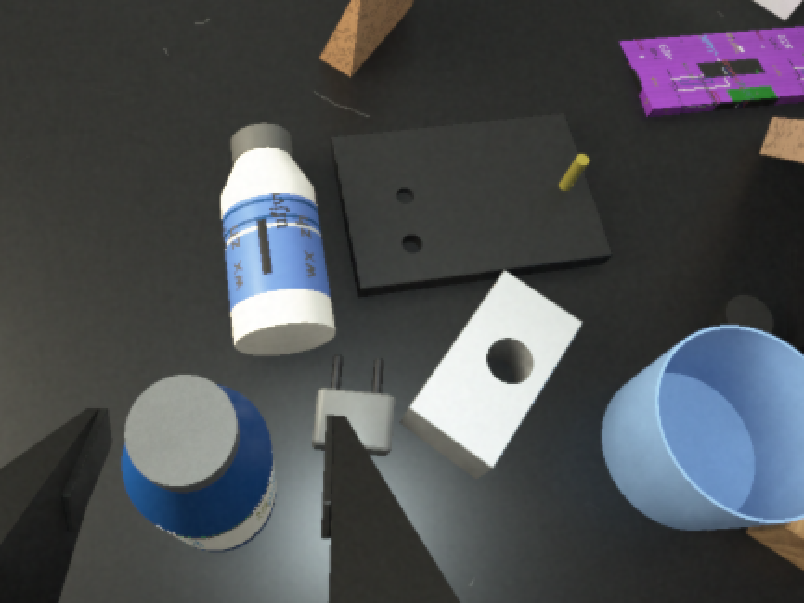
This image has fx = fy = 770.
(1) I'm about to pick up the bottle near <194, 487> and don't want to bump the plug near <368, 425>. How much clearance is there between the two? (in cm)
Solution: 2.0 cm.
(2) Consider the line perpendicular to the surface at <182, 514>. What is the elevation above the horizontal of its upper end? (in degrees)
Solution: 21 deg.
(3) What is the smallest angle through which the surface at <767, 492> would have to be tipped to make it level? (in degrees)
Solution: 88 deg.
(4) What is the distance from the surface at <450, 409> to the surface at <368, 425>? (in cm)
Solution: 3.7 cm.
